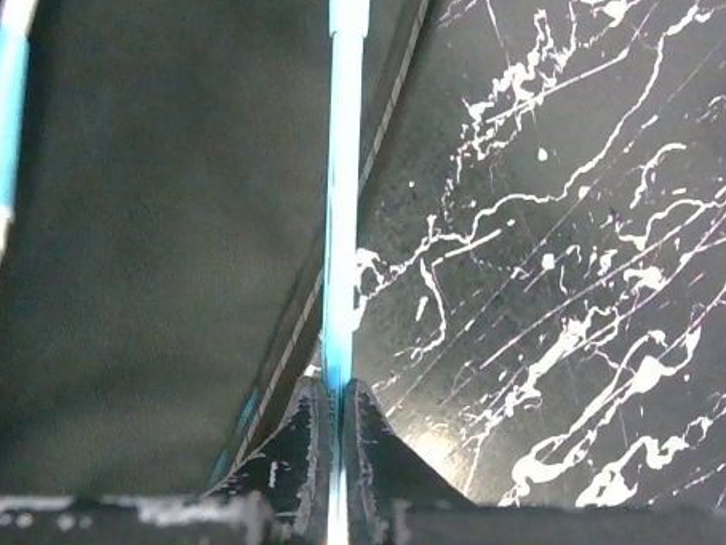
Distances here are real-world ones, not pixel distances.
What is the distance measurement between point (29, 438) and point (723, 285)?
32.5cm

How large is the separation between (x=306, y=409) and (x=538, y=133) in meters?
0.212

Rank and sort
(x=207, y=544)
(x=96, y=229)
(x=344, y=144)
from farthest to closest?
(x=96, y=229), (x=344, y=144), (x=207, y=544)

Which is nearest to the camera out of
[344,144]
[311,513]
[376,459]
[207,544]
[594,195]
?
[207,544]

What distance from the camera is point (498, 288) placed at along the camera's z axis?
0.950 feet

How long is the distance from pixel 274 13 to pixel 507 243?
0.140 m

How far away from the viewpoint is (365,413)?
11.7 centimetres

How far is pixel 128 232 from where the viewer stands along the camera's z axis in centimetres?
23.9

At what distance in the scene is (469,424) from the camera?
11.45 inches

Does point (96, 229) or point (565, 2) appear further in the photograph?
point (565, 2)

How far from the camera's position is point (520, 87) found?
28.6cm

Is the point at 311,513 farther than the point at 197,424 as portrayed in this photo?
No

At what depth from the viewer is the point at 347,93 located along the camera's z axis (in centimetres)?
14.2

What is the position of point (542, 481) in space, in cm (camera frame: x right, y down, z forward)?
(8.8, 10.3, 30.2)

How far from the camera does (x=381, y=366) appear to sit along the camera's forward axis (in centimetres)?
27.9

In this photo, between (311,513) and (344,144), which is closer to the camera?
(311,513)

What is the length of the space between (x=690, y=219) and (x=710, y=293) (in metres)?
0.039

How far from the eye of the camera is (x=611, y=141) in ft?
0.978

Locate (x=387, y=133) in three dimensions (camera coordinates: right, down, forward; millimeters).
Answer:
(10, -59, 273)

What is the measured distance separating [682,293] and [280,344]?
200 mm

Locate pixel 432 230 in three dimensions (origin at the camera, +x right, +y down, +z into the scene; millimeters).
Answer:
(31, -18, 281)

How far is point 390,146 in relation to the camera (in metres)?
0.274

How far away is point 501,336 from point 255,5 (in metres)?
0.176
